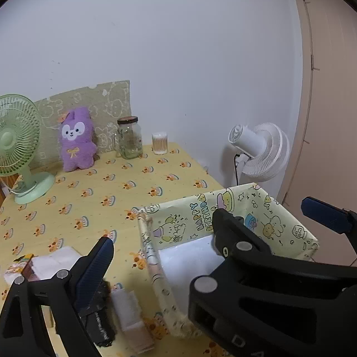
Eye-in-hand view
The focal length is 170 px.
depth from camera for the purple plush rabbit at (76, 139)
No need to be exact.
489 millimeters

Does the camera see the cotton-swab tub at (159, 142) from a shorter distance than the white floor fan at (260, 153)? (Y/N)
Y

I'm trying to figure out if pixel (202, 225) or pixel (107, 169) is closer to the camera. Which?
pixel (202, 225)

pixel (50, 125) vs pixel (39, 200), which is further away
pixel (50, 125)

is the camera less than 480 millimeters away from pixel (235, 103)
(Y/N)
N

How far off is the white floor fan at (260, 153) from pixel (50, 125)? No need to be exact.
869 millimeters

